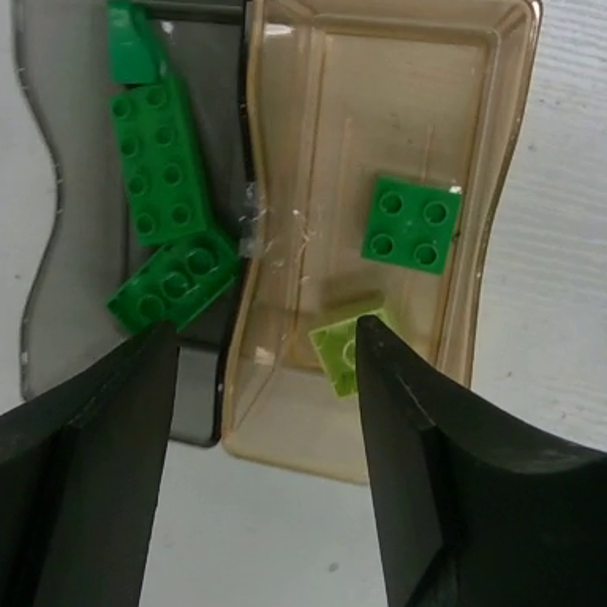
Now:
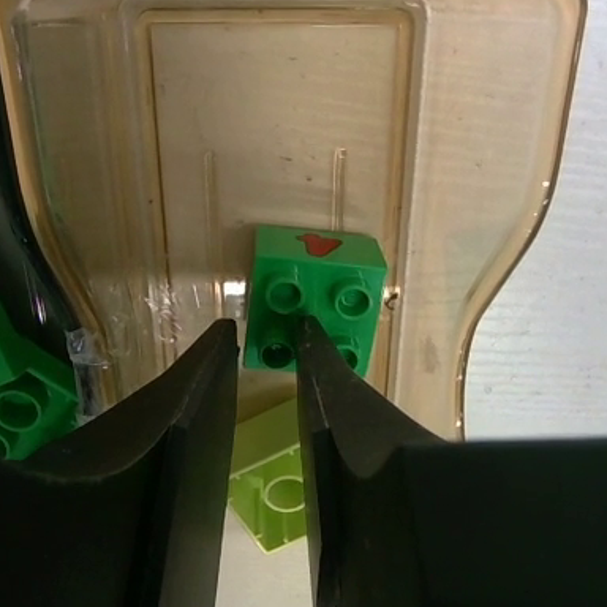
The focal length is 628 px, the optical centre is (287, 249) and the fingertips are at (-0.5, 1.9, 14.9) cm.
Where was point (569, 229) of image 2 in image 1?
[594, 205]
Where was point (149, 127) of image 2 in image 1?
[315, 95]
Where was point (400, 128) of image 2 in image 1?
[471, 115]
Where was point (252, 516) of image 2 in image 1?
[334, 368]
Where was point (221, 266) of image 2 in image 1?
[344, 194]
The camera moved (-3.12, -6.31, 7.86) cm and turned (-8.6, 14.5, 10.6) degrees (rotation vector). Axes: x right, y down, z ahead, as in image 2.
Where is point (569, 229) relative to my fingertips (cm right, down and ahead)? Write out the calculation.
Same point in image 1: (594, 205)
Lens distortion: small
Without the rotation = (594, 205) rotated by (8.6, -14.5, -10.6) degrees = (401, 77)
Disparity in x = 401 - 569 = -168 px
Pixels from centre = 401 - 287 = 114 px
Depth = (focal length * move right - pixels from centre * move ahead) / disparity = (628 * (-3.12) - 114 * 7.86) / (-168) = (-1959.36 - 896.04) / (-168) = -2855.4 / (-168) = 17.0 cm
Right of the camera = (x - centre x) * depth / focal length = (569 - 287) * 17.0 / 628 = 7.6 cm
Down from the camera = (y - centre y) * depth / focal length = (229 - 249) * 17.0 / 628 = -0.5 cm
Offset = (right, down, depth) - fingertips = (7.6, -0.5, 17.0) - (-0.5, 1.9, 14.9) = (8.1, -2.4, 2.1) cm
Would closing now pinch that exact spot? no
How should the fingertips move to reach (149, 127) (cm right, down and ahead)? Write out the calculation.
Same point in image 1: (315, 95)
Lens distortion: small
Without the rotation = (315, 95) rotated by (8.6, -14.5, -10.6) degrees = (111, -3)
Disparity in y = -3 - 127 = -130 px
Pixels from centre = -3 - 249 = -252 px
Depth = (focal length * move down - pixels from centre * move ahead) / disparity = (628 * (-6.31) - (-252) * 7.86) / (-130) = (-3962.68 - (-1980.72)) / (-130) = -1981.96 / (-130) = 15.2 cm
Right of the camera = (x - centre x) * depth / focal length = (149 - 287) * 15.2 / 628 = -3.3 cm
Down from the camera = (y - centre y) * depth / focal length = (127 - 249) * 15.2 / 628 = -3.0 cm
Offset = (right, down, depth) - fingertips = (-3.3, -3.0, 15.2) - (-0.5, 1.9, 14.9) = (-2.8, -4.9, 0.3) cm
Would closing now pinch that exact spot? no
